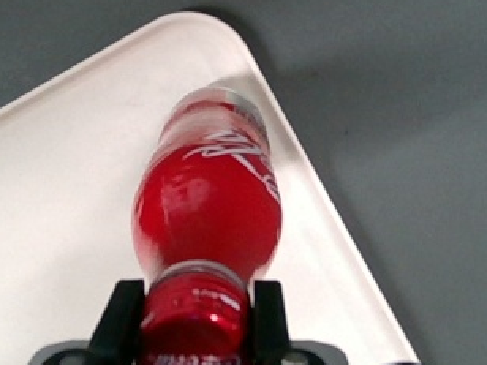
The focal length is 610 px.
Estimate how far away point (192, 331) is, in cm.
13.3
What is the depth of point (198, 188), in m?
0.18
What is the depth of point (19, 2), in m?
0.32
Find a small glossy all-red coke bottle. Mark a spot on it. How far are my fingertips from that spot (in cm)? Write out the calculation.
Where the fingertips would meet: pixel (190, 315), depth: about 15.5 cm
Small glossy all-red coke bottle: pixel (207, 199), depth: about 18.2 cm
Ahead = object depth - fingertip depth = 18.2 - 15.5 = 2.7 cm
Right of the fingertips: about 0.3 cm
Down from the fingertips: about -2.5 cm
Straight-line distance = sqrt(ahead^2 + right^2 + down^2) = sqrt(2.7^2 + 0.3^2 + (-2.5)^2) = 3.7 cm
